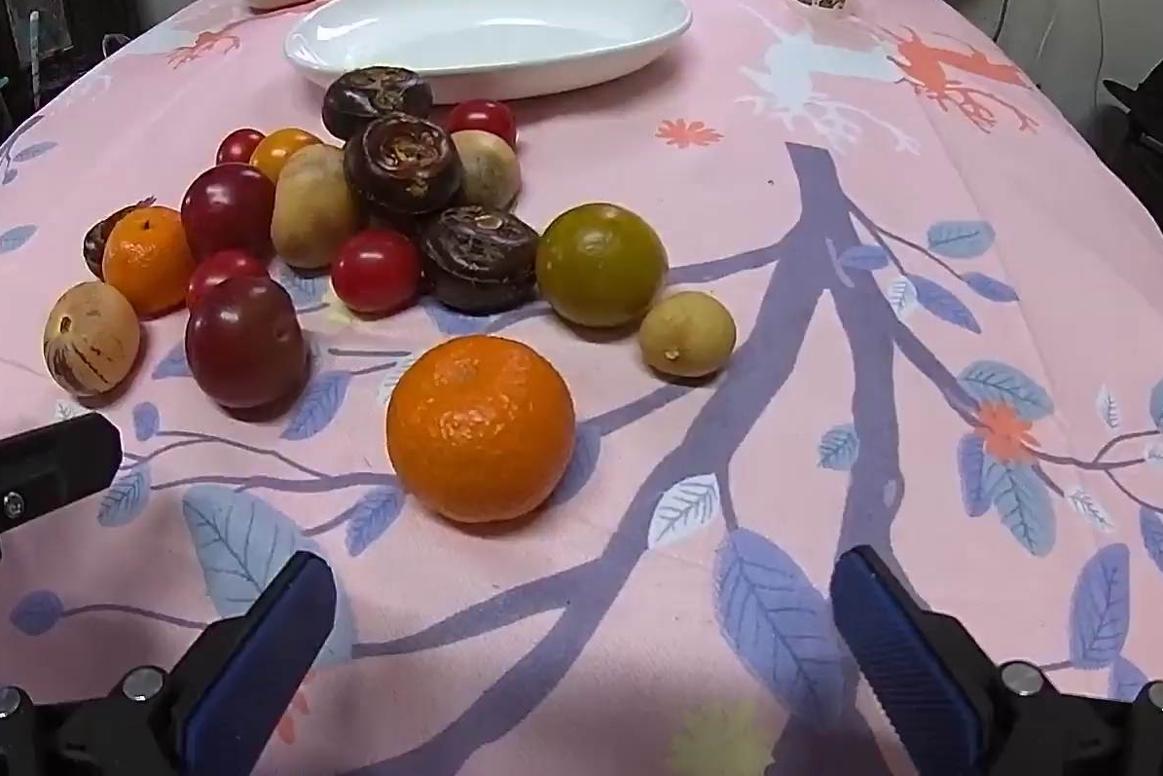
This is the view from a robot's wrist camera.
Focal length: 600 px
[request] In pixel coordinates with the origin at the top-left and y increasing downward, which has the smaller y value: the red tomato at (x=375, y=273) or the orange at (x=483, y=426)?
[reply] the red tomato
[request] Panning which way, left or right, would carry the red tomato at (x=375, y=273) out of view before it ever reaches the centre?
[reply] right
